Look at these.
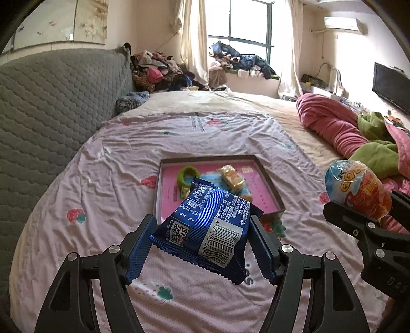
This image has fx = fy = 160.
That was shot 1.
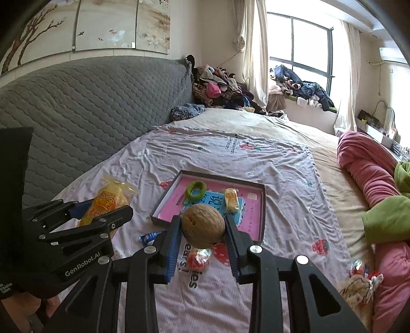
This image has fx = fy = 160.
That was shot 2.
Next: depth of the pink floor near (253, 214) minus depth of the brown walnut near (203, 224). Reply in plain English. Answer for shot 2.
The difference in camera distance, the pink floor near (253, 214) minus the brown walnut near (203, 224), is 343mm.
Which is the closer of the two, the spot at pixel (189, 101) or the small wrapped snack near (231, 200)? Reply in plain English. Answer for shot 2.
Between the small wrapped snack near (231, 200) and the spot at pixel (189, 101), the nearer to the camera turns out to be the small wrapped snack near (231, 200).
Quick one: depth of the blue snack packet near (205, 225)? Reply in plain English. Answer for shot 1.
The estimated depth of the blue snack packet near (205, 225) from the camera is 100mm.
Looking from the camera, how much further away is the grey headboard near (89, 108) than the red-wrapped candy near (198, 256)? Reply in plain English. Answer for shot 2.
Compared with the red-wrapped candy near (198, 256), the grey headboard near (89, 108) is farther from the lens by 286mm.
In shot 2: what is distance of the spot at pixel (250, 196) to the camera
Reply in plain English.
Measured from the camera, the spot at pixel (250, 196) is 502mm away.
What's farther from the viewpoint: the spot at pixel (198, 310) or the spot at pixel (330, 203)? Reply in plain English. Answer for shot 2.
Seen from the camera, of the spot at pixel (198, 310) and the spot at pixel (330, 203) the further one is the spot at pixel (330, 203).
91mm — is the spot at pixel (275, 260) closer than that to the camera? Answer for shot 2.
yes
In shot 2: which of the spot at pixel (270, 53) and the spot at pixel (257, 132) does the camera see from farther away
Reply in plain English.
Between the spot at pixel (270, 53) and the spot at pixel (257, 132), the greater distance from the camera belongs to the spot at pixel (270, 53).
